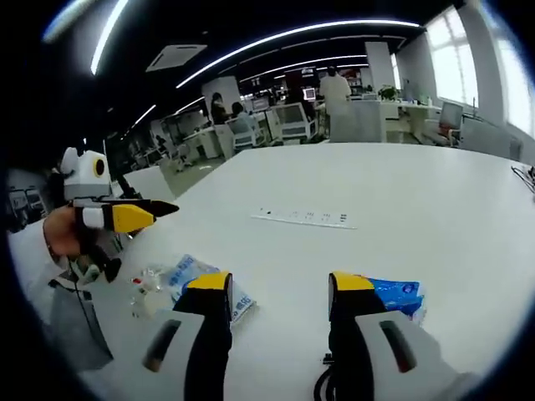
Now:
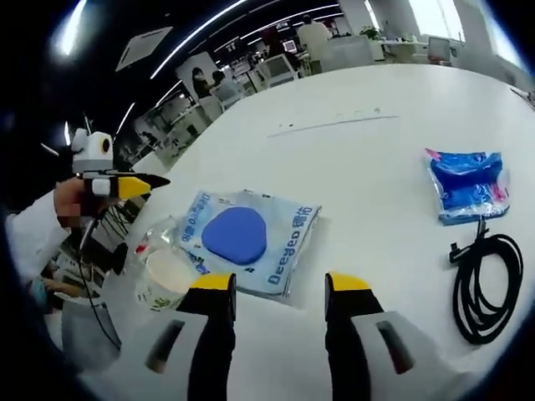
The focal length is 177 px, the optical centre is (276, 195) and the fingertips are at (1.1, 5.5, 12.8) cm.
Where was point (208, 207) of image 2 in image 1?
[190, 268]
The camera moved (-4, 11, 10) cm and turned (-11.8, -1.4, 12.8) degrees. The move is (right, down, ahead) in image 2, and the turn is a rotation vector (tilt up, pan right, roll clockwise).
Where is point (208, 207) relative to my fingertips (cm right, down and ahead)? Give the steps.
In image 1: (190, 268)
Lens distortion: too large to triangulate
Depth by eye: about 27.3 cm
Right of the camera: about -11.1 cm
Down from the camera: about 2.0 cm
Offset = (right, down, depth) - fingertips = (-11.1, 2.0, 27.3) - (1.1, 5.5, 12.8) = (-12.2, -3.5, 14.5) cm
Would the fingertips close on that exact spot? no
